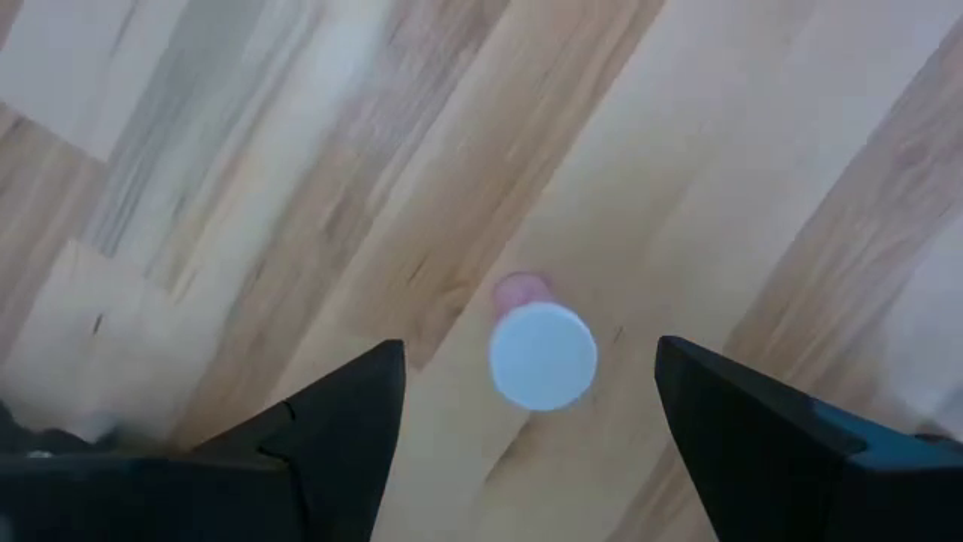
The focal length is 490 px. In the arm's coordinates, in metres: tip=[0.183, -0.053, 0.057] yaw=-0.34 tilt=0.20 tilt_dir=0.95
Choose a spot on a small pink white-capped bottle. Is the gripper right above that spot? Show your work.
Small pink white-capped bottle: pixel (540, 351)
Spot straight below the gripper: (525, 347)
Gap right in the picture ≈ 0.003 m
Gap up in the picture ≈ -0.001 m
Picture right, in the arm's axes = (cos(yaw), sin(yaw)) = (cos(-0.34), sin(-0.34)) = (0.943, -0.333)
Picture up, in the arm's axes = (-sin(yaw), cos(yaw)) = (0.333, 0.943)
Move = gap right × picture right + gap up × picture up = 0.003 × (0.943, -0.333) + (-0.001) × (0.333, 0.943) = (0.002, -0.002) m
Goal = tip + move = (0.183, -0.053) + (0.002, -0.002) = (0.185, -0.055) m
Length of the move = √(0.002² + (-0.002)²) = 0.003 m
Lined up (within 0.02 m)? 0.003 < 0.02, so yes
